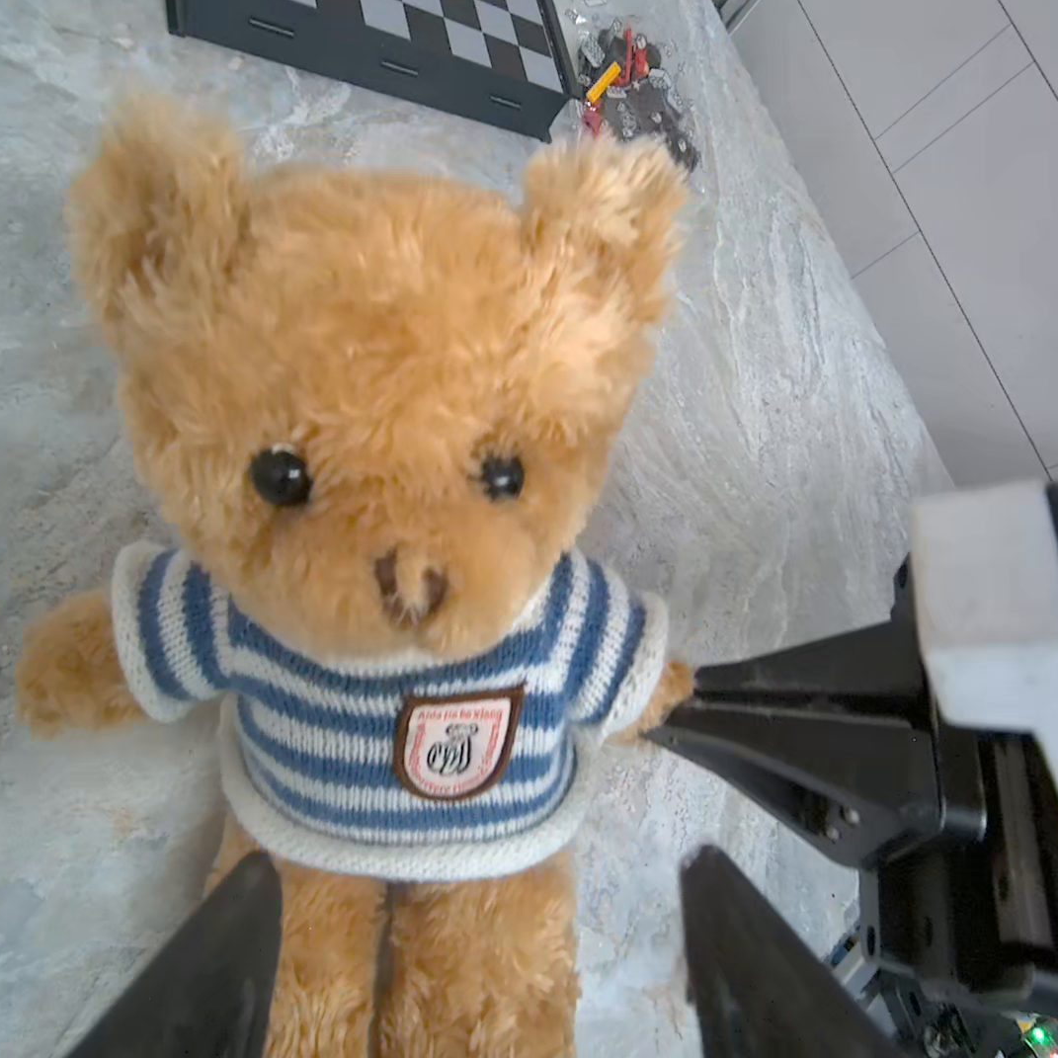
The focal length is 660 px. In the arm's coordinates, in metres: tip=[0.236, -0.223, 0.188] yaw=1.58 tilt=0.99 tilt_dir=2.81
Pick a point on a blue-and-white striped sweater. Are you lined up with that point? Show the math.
Blue-and-white striped sweater: pixel (345, 808)
Going straight down, the gripper lands at: (238, 860)
Error right in the image ≈ 0.011 m
Error up in the image ≈ 0.013 m
Image right, in the arm's axes = (cos(yaw), sin(yaw)) = (cos(1.58), sin(1.58)) = (-0.009, 1.000)
Image up, in the arm's axes = (-sin(yaw), cos(yaw)) = (-1.000, -0.009)
Move = error right · image right + error up · image up = 0.011 · (-0.009, 1.000) + 0.013 · (-1.000, -0.009) = (-0.013, 0.011) m
Target = tip + move = (0.236, -0.223) + (-0.013, 0.011) = (0.223, -0.212) m
Distance to move = √((-0.013)² + 0.011²) = 0.017 m
Lined up (within 0.02 m)? 0.017 < 0.02, so yes
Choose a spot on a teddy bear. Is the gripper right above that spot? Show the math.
Teddy bear: pixel (377, 339)
Going straight down, the gripper lands at: (238, 860)
Error right in the image ≈ -0.016 m, ignoring height (the point only appears right of the landing spot because of the viewpoint)
Error up in the image ≈ 0.092 m
Image right, in the arm's axes = (cos(yaw), sin(yaw)) = (cos(1.58), sin(1.58)) = (-0.009, 1.000)
Image up, in the arm's axes = (-sin(yaw), cos(yaw)) = (-1.000, -0.009)
Move = error right · image right + error up · image up = -0.016 · (-0.009, 1.000) + 0.092 · (-1.000, -0.009) = (-0.092, -0.017) m
Target = tip + move = (0.236, -0.223) + (-0.092, -0.017) = (0.144, -0.240) m
Distance to move = √((-0.092)² + (-0.017)²) = 0.094 m
Lined up (within 0.02 m)? 0.094 ≥ 0.02, so no
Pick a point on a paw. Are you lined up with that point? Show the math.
Paw: pixel (74, 693)
Going straight down, the gripper lands at: (238, 860)
Error right in the image ≈ -0.061 m
Error up in the image ≈ 0.041 m
Image right, in the arm's axes = (cos(yaw), sin(yaw)) = (cos(1.58), sin(1.58)) = (-0.009, 1.000)
Image up, in the arm's axes = (-sin(yaw), cos(yaw)) = (-1.000, -0.009)
Move = error right · image right + error up · image up = -0.061 · (-0.009, 1.000) + 0.041 · (-1.000, -0.009) = (-0.040, -0.061) m
Target = tip + move = (0.236, -0.223) + (-0.040, -0.061) = (0.196, -0.284) m
Distance to move = √((-0.040)² + (-0.061)²) = 0.073 m
Lined up (within 0.02 m)? 0.073 ≥ 0.02, so no
